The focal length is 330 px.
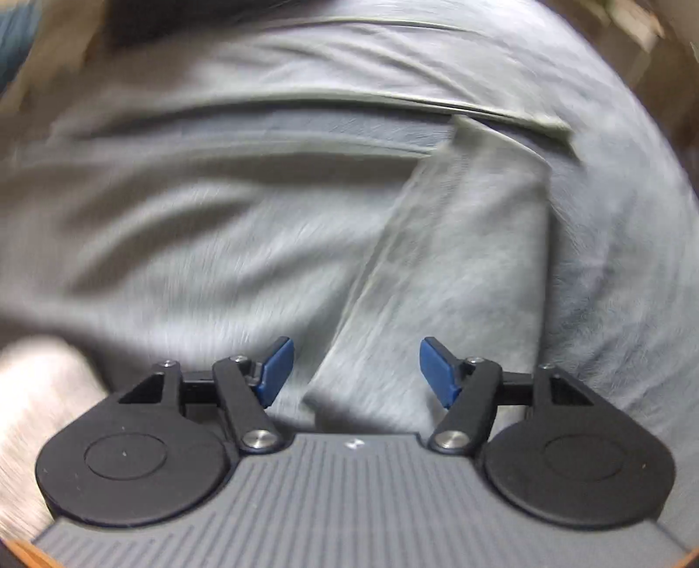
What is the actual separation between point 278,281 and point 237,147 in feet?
0.421

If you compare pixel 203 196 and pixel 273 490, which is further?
pixel 203 196

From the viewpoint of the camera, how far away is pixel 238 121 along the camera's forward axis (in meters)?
0.261

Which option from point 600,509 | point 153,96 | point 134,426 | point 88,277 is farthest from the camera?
point 153,96

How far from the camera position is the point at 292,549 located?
0.119 feet

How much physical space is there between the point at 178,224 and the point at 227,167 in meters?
0.060

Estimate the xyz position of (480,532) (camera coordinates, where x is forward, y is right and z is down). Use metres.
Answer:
(0.038, 0.019, 0.036)

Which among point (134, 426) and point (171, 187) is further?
point (171, 187)

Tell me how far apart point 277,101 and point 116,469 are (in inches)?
12.64

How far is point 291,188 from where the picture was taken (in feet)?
0.741

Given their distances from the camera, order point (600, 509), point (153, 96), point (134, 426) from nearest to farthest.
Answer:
point (600, 509) → point (134, 426) → point (153, 96)

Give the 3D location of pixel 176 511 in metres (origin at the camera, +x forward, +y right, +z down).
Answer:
(0.038, -0.030, 0.035)

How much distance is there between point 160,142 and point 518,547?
35.1 centimetres

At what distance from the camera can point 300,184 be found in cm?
22.7

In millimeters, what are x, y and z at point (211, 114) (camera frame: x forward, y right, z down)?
(265, -146, -182)

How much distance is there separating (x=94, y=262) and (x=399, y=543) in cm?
26.9

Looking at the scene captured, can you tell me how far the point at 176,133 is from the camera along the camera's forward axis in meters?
0.252

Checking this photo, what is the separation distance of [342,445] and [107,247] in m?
0.243

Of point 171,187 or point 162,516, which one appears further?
point 171,187

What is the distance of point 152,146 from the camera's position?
241 mm

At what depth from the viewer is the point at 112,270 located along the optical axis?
0.194m

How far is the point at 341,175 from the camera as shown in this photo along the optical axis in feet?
0.759

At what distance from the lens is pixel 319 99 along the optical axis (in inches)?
10.68
